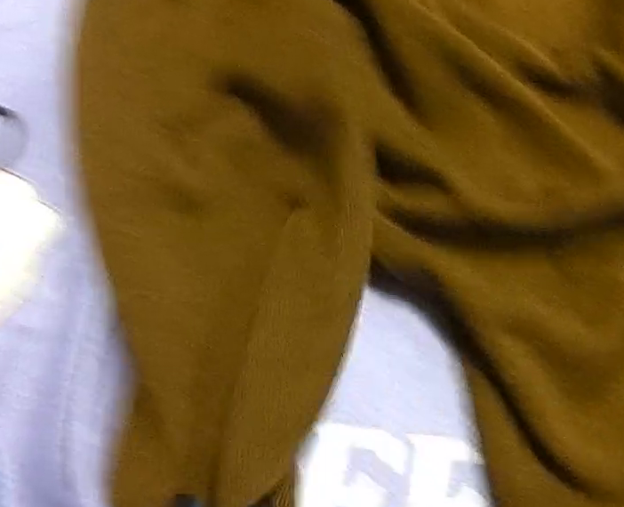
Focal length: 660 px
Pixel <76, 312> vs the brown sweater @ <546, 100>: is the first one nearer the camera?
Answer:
yes
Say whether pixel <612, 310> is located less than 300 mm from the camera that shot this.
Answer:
yes
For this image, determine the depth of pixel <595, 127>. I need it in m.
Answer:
That's 0.235 m.
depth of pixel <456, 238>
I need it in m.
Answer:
0.208 m from the camera.
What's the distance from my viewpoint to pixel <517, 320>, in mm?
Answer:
Roughly 192 mm from the viewpoint.
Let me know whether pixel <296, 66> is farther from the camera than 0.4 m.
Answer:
no
